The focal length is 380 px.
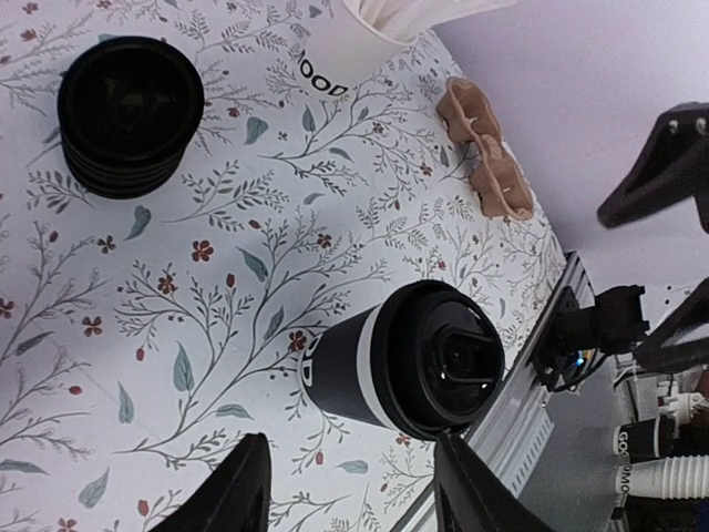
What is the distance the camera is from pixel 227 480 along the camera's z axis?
0.222 feet

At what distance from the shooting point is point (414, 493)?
29.2cm

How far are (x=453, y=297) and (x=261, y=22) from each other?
1.157 ft

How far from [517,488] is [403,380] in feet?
1.138

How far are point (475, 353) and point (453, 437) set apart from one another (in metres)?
0.114

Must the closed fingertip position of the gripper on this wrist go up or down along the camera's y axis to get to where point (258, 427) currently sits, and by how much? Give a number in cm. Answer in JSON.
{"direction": "down", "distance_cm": 6.3}

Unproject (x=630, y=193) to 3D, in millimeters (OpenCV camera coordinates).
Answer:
(122, -29, 132)

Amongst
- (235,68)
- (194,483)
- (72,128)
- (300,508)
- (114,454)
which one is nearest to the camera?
(72,128)

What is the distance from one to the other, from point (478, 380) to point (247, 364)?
153 millimetres

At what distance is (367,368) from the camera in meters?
0.177

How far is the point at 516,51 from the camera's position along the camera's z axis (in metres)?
0.543

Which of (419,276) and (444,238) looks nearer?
(419,276)

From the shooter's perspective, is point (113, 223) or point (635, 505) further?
point (635, 505)

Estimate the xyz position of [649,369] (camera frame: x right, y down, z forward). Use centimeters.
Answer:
(14.2, 5.2, 13.6)

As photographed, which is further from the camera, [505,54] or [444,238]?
[505,54]

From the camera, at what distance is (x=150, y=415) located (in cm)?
20.1

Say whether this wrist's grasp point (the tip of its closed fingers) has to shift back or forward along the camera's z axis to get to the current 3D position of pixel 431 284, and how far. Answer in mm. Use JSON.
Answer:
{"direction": "forward", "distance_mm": 107}

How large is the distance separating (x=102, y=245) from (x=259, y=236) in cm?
11.8

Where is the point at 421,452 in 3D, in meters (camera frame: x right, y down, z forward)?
(0.064, 0.175, 0.310)

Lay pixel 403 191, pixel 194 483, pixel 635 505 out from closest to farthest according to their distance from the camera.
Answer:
pixel 194 483 → pixel 403 191 → pixel 635 505

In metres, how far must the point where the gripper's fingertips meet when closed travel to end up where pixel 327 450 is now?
0.192

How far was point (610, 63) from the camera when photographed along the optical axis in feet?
1.482

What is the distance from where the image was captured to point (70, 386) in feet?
0.579

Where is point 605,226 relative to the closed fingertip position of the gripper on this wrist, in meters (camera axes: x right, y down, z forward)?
(0.109, -0.066, 0.043)

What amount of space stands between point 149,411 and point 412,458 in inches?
8.80

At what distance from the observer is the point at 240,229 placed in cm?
27.5

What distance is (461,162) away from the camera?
480mm
